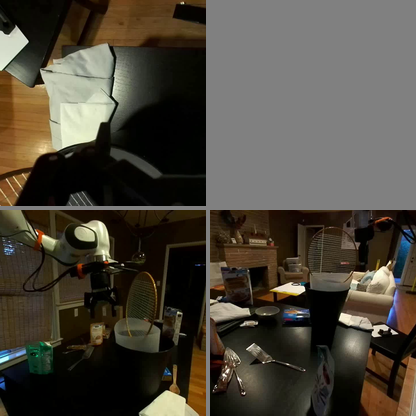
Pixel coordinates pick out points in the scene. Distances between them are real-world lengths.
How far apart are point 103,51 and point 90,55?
37 mm

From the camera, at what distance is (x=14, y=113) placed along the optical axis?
1552mm

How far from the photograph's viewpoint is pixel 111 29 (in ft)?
4.461

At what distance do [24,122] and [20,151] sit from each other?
22.7 centimetres

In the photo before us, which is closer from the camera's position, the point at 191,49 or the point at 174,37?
the point at 191,49

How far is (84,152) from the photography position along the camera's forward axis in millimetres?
117

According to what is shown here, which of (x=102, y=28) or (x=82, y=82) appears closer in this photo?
(x=82, y=82)

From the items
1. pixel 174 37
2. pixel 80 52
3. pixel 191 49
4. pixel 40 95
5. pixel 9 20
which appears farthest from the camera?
pixel 40 95

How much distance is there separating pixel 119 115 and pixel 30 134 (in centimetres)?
111.9

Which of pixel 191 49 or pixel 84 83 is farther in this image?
pixel 84 83

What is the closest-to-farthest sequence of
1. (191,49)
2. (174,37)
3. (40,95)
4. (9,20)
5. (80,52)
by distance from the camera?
(191,49) < (80,52) < (9,20) < (174,37) < (40,95)

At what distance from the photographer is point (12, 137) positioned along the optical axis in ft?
5.226

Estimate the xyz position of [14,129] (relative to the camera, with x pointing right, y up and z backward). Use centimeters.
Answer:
(-62.1, -18.8, -157.6)

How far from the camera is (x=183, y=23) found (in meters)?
1.203

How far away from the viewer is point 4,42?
37.68 inches

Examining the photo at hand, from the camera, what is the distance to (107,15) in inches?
53.12

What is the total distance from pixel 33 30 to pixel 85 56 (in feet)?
1.426

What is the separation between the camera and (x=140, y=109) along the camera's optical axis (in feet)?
1.866

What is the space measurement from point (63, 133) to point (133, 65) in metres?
0.282

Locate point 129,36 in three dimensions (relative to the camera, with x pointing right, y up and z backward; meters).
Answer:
(0.172, 0.427, -1.330)

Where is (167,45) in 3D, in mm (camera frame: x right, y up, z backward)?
(397, 359, -1261)

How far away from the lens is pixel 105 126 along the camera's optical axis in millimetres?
154

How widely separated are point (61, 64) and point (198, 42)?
3.044ft
